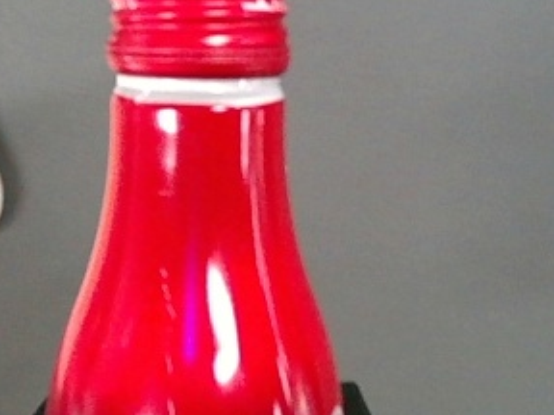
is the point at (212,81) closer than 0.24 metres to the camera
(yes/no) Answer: Yes
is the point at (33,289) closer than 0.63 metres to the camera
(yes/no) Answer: Yes
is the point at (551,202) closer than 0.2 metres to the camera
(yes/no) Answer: No
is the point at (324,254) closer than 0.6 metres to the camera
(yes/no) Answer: Yes
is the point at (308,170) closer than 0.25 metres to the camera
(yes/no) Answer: No
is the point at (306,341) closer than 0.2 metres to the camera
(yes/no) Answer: Yes
